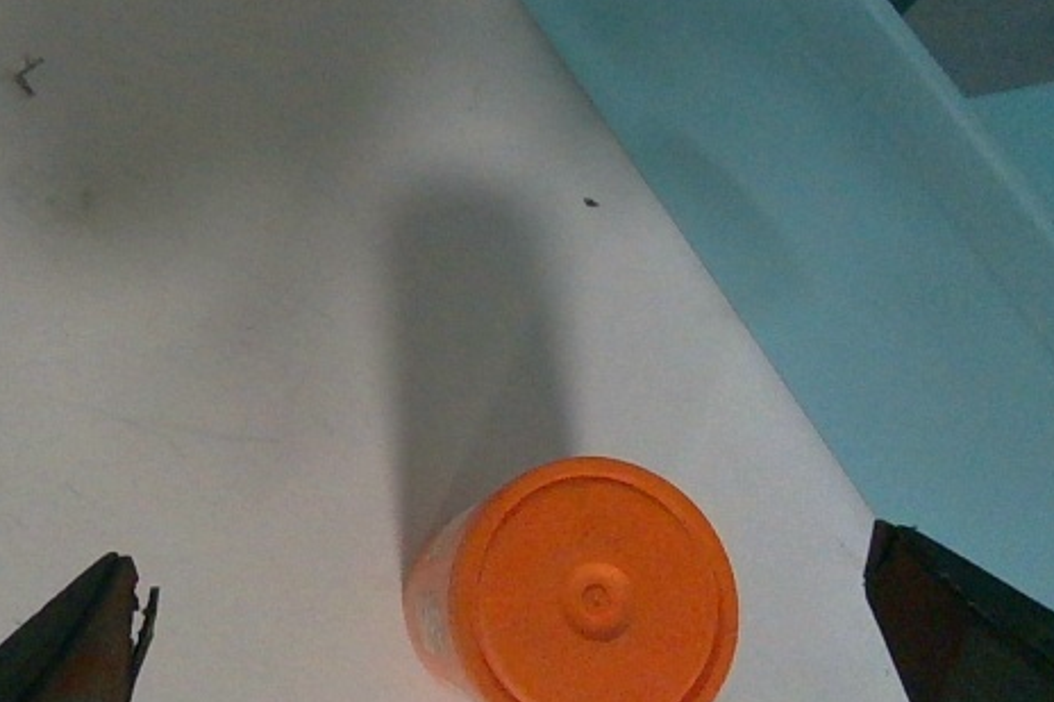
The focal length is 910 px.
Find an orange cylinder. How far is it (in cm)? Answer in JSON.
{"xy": [571, 603], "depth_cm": 13.7}
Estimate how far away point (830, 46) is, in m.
0.157
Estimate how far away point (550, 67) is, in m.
0.250
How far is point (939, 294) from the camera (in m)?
0.165
